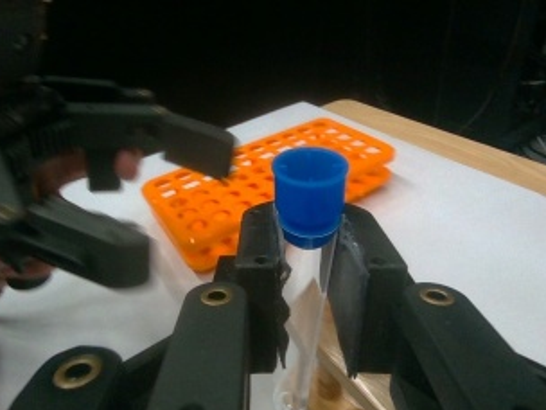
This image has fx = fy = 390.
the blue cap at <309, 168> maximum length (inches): 0.8
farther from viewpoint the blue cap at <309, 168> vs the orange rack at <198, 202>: orange rack
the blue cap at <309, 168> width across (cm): 1.3
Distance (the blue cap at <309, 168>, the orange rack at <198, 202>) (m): 0.299
